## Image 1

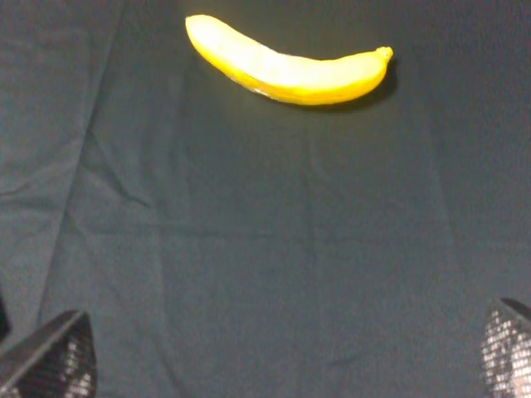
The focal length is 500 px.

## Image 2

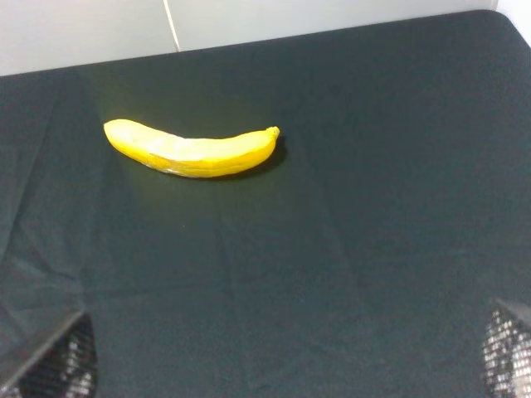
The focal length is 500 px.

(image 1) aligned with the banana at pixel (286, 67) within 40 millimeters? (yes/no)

yes

